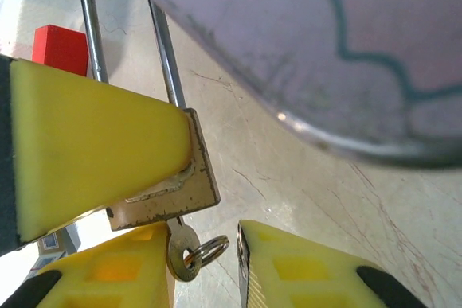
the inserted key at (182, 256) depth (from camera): 8.0 cm
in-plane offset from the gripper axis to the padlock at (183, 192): left 0.6 cm, up 2.1 cm
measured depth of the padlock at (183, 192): 7.8 cm
